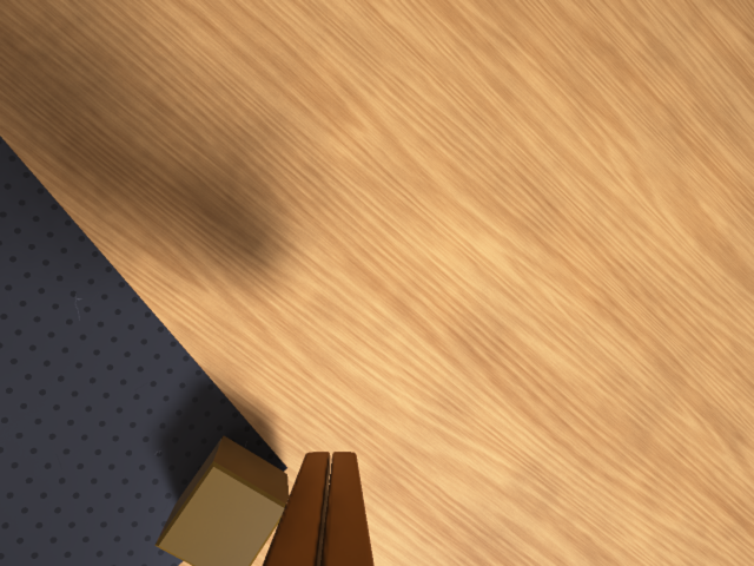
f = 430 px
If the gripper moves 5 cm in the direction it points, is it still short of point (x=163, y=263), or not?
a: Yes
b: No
a
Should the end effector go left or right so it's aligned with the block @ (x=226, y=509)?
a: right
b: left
b
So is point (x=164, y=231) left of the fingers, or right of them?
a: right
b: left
b
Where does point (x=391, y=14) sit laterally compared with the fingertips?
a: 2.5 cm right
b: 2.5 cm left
a
